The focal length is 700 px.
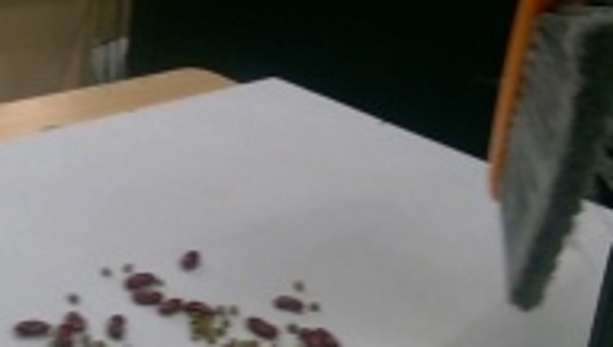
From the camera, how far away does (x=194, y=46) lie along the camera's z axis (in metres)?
1.45

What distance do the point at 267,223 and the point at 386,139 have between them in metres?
0.21

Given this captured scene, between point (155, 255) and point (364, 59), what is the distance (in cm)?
81.3

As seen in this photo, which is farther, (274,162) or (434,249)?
(274,162)

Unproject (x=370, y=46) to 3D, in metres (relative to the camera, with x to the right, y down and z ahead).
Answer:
(0.091, -0.190, 1.129)

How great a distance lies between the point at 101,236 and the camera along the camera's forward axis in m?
0.38

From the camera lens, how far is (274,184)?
0.49 m

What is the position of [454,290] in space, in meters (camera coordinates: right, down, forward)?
(0.082, 0.068, 0.416)

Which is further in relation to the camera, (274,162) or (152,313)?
(274,162)

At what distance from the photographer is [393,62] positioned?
43.44 inches

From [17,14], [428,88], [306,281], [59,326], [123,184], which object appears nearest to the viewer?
[59,326]

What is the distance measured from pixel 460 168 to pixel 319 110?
0.14 meters

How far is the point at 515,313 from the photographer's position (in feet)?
1.34

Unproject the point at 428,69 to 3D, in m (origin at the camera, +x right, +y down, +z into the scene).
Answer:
(0.165, -0.144, 1.060)

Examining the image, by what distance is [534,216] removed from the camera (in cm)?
28.7

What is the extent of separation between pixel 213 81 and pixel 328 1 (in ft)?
1.59

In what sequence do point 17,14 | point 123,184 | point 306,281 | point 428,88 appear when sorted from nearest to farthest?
point 306,281, point 123,184, point 428,88, point 17,14

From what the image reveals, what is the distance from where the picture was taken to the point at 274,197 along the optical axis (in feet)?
1.56

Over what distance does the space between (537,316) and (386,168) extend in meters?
0.19

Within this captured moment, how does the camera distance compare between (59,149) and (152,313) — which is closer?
(152,313)

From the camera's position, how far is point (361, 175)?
54.1cm

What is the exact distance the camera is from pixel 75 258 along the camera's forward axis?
0.35 m

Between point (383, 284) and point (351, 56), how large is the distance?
0.79 meters
